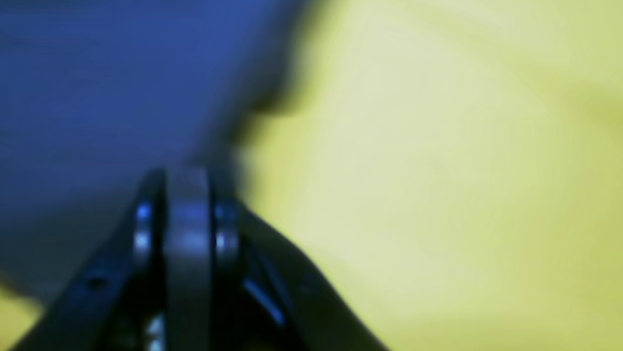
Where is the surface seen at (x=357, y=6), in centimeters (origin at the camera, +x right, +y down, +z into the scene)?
(1.7, -7.0, 23.6)

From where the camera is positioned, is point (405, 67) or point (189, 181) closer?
point (189, 181)

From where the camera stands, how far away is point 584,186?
0.227 metres

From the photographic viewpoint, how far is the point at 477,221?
0.715 ft

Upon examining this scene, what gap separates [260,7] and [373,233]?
0.338 feet

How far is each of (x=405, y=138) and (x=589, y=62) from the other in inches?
3.14

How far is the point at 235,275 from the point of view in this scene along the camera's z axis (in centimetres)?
8.9

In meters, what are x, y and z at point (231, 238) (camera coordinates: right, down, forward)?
(-0.014, 0.011, 0.091)

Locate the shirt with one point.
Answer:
(12, 61)

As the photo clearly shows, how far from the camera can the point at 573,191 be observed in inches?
8.90

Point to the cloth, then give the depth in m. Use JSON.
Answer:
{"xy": [539, 167], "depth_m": 0.227}

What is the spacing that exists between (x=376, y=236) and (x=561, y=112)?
0.088m

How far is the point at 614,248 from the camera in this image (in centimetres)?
22.2

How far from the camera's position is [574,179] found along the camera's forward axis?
8.96 inches

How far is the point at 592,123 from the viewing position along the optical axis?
0.235 metres

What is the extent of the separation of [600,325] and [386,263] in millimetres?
78

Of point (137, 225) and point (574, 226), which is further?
point (574, 226)

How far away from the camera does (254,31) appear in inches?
8.67
